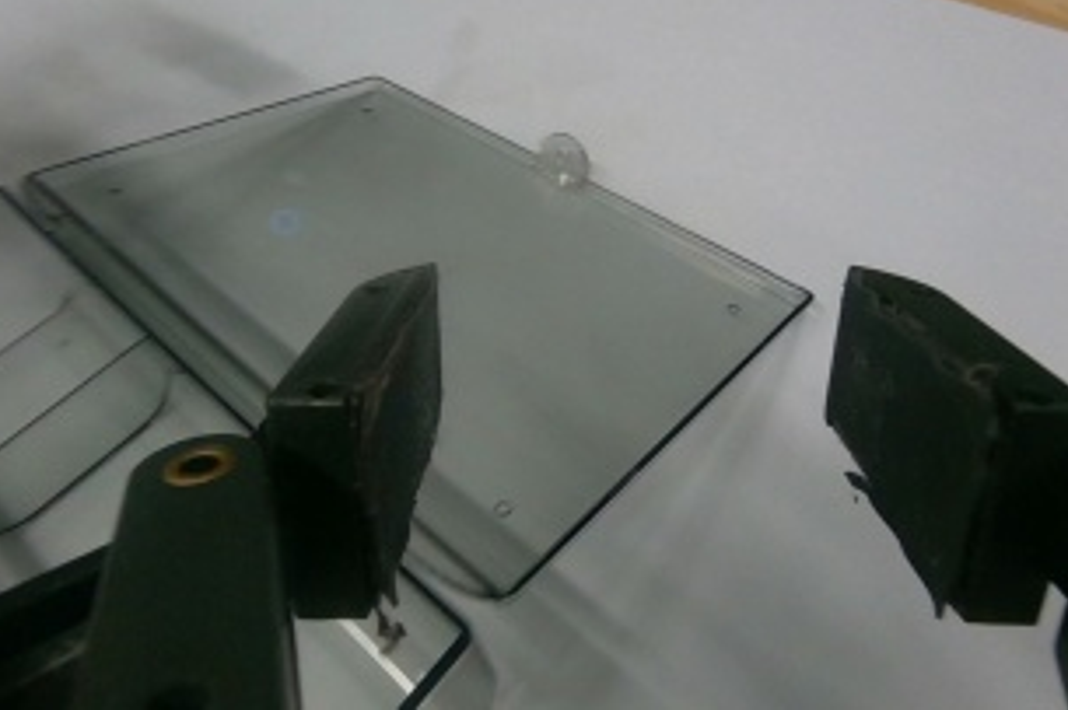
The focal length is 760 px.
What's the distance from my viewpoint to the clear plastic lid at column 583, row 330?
0.212 m
